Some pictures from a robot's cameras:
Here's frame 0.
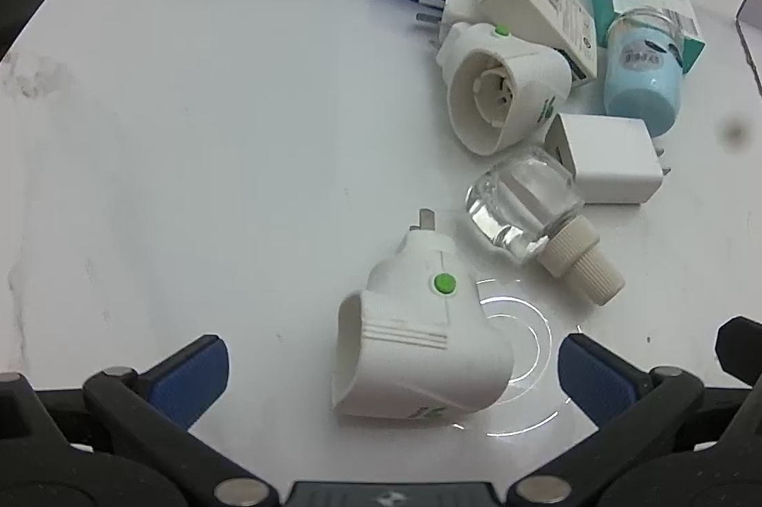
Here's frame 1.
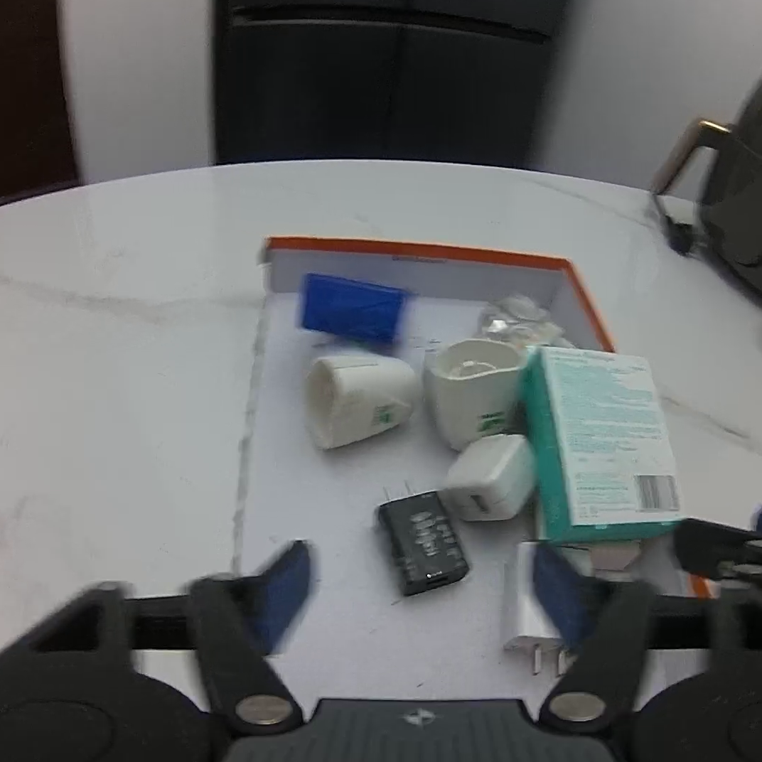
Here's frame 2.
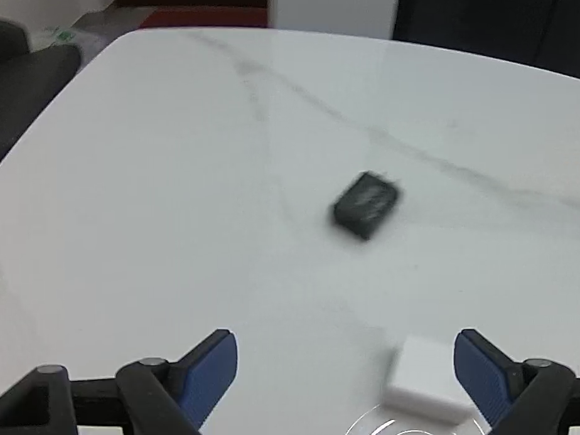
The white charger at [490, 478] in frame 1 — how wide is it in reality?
0.05 meters
